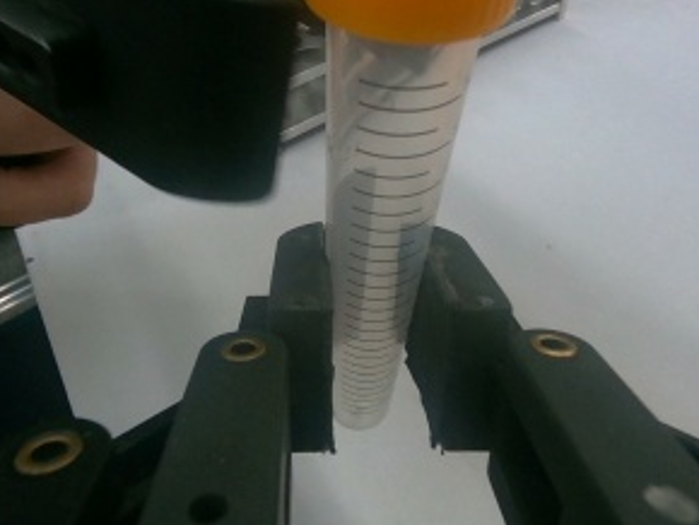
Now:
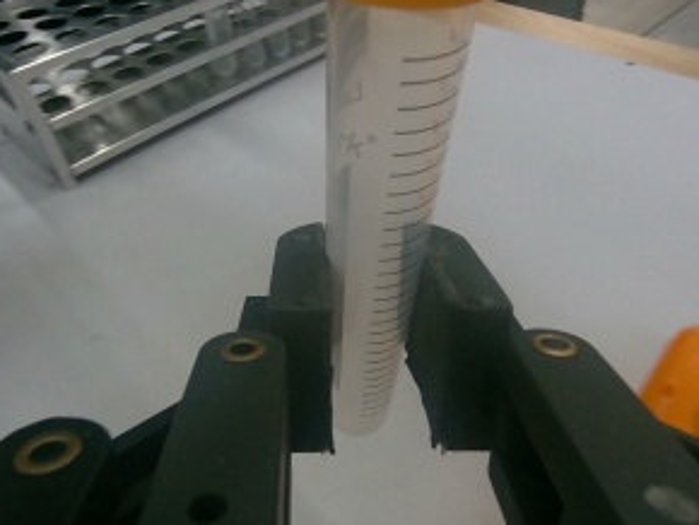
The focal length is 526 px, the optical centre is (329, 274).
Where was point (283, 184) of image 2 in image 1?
[495, 167]
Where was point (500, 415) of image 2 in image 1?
on the gripper
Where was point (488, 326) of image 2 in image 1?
on the gripper
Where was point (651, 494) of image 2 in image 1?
on the gripper
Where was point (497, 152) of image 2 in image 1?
out of view
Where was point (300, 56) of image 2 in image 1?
[510, 26]
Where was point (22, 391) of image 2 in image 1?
hidden
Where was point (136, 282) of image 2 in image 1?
hidden
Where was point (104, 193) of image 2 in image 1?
[309, 163]
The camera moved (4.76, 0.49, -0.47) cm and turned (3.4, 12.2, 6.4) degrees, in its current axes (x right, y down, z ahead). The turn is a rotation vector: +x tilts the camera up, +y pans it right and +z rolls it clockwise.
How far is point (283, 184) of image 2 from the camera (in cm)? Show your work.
Same point in image 1: (495, 167)
Lens distortion: small
Without the rotation = (495, 167) rotated by (-3.4, -12.2, -6.4) degrees = (367, 192)
Parallax in x = 367 - 283 = 84 px
Pixels from centre = 367 - 329 = 38 px
Depth = (focal length · move right - pixels from centre · move ahead) / parallax = (526 · 4.76 - 38 · (-0.47)) / 84 = (2503.76 - (-17.86)) / 84 = 2521.62 / 84 = 30.0 cm
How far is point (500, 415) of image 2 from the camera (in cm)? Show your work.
Same point in image 1: it moves with the camera, so can't triangulate
Depth by eye ≈ 8.0 cm
